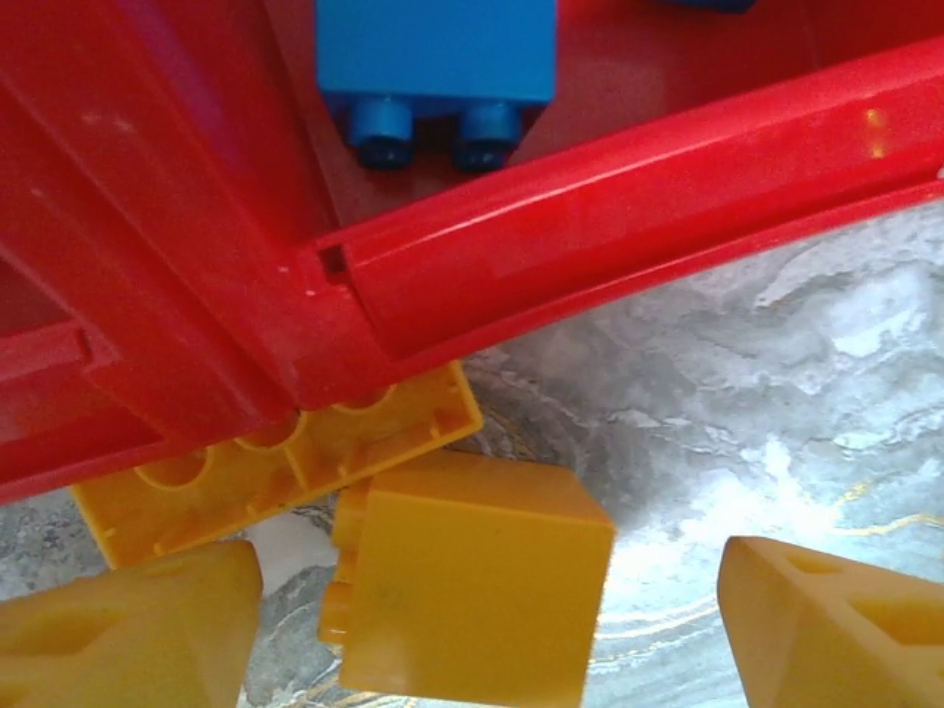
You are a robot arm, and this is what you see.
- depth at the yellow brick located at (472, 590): 8.7 centimeters
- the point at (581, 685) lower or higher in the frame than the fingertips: lower
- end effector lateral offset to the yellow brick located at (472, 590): 0.2 centimeters to the left
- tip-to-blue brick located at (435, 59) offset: 0.7 centimeters to the left, 7.4 centimeters up, 1.6 centimeters forward
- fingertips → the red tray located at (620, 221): 5.8 centimeters
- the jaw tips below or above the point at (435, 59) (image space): below
